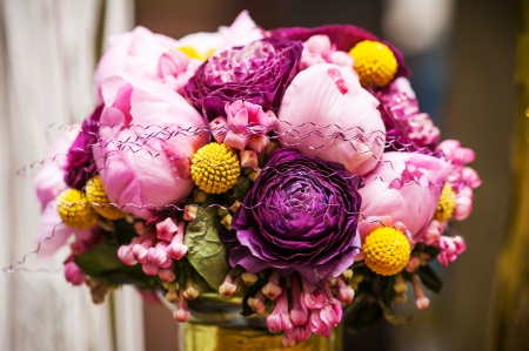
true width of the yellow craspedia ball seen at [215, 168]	1 inch
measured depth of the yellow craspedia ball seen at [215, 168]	18 inches
